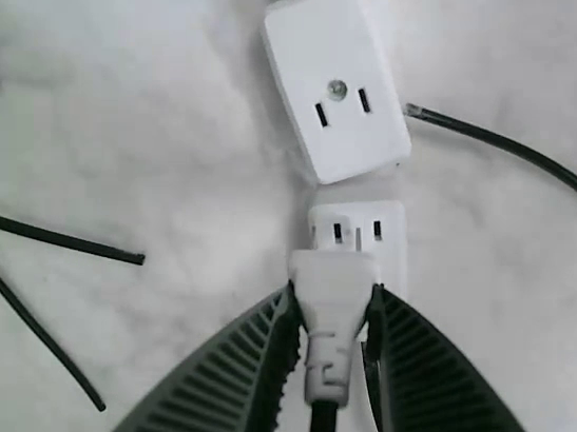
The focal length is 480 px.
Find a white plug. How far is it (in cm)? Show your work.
Pixel: (332, 278)
Endpoints: (332, 251), (332, 400)
Span in the image = 400 − 251 = 149 px
Real span ≈ 3.7 cm
Distance = focal length × real span ÷ span in the image = 480 × 3.7 ÷ 149 = 11.9 cm
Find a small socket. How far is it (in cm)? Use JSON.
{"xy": [388, 239], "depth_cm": 15.2}
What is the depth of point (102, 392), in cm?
20.8
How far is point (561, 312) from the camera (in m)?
0.184
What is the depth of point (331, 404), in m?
0.107
